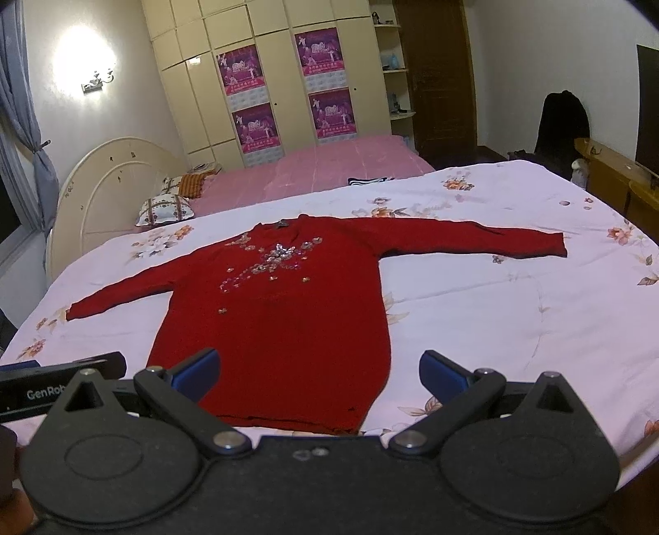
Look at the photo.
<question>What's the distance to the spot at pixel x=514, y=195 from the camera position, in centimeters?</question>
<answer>Around 64.9 cm.</answer>
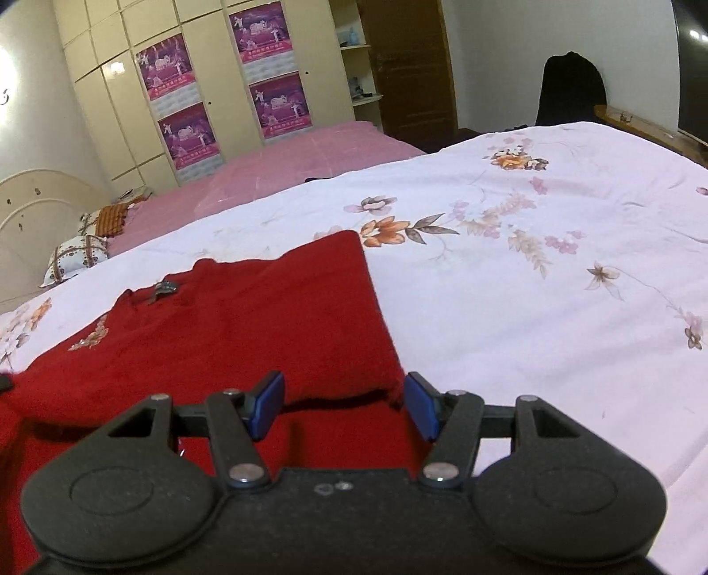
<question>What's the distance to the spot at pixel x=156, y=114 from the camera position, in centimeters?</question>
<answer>Around 187.1 cm.</answer>
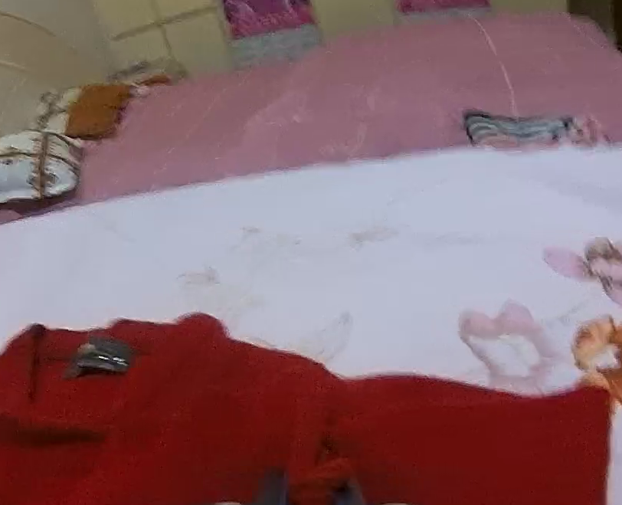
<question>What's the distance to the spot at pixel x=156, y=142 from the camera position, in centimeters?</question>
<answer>Around 153.8 cm.</answer>
